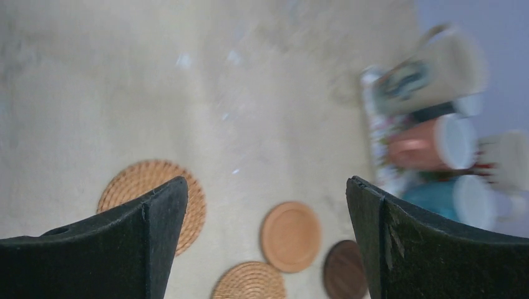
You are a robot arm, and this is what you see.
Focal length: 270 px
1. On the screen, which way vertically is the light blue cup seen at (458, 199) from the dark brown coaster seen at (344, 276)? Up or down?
Up.
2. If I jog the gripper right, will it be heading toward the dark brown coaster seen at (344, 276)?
Yes.
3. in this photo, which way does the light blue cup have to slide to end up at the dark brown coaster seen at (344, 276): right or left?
Left.
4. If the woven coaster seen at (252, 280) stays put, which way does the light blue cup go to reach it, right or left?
Left.
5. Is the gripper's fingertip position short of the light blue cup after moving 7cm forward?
Yes.
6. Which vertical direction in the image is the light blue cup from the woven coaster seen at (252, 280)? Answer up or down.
Up.
